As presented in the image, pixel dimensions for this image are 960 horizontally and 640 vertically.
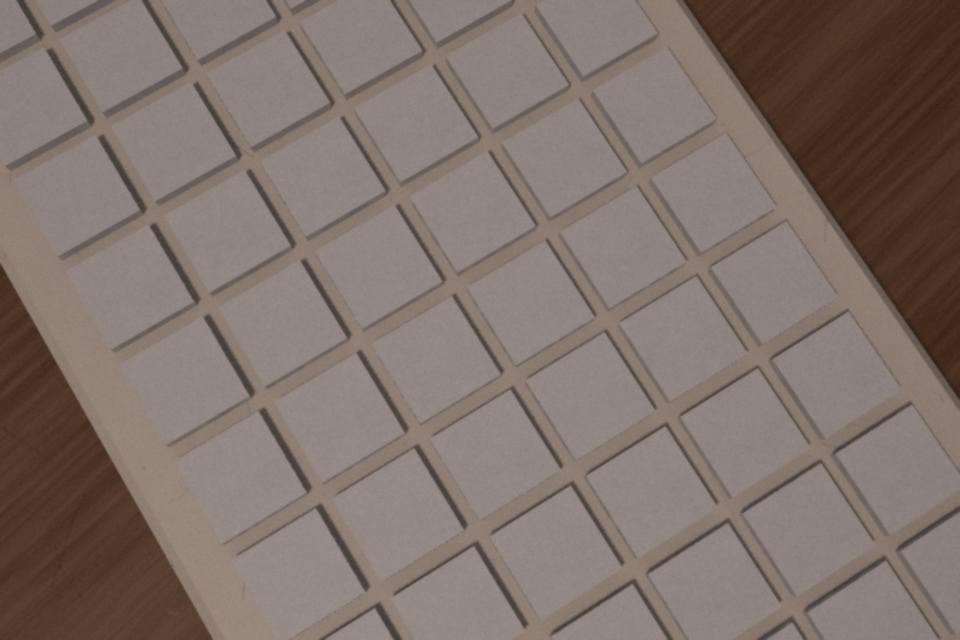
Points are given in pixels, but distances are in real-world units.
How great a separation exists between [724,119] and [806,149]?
0.02 meters

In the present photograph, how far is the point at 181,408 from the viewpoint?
222mm

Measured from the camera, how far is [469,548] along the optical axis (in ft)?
0.73

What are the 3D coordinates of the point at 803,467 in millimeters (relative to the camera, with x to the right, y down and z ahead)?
(55, 25, 226)

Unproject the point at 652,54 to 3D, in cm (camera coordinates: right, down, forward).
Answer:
(3.1, -4.8, 24.1)

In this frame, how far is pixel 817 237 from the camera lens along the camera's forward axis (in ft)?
0.77

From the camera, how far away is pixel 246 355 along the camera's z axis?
22.7 cm

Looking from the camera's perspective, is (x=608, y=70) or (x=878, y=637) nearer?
(x=878, y=637)

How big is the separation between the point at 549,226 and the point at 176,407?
7.1 cm

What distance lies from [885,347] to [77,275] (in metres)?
0.14

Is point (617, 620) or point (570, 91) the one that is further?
point (570, 91)

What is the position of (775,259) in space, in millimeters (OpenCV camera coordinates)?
(51, -11, 230)

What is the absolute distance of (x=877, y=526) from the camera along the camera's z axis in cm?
22.4

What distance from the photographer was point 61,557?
0.23 meters

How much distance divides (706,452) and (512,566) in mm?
38

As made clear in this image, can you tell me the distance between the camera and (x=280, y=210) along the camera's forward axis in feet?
0.76

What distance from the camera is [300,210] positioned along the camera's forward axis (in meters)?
0.23

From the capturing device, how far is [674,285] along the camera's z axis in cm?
23.2

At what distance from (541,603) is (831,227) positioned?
3.29 inches

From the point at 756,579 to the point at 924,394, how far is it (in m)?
0.04
